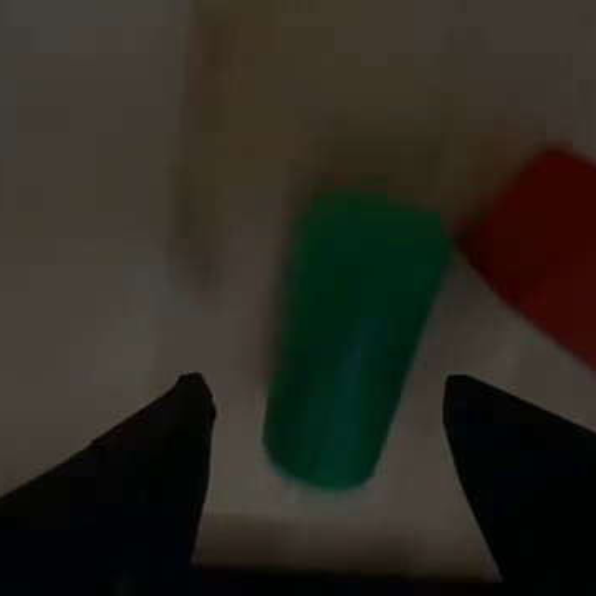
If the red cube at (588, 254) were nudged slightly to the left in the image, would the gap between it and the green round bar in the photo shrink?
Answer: yes
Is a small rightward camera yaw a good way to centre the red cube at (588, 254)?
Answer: yes
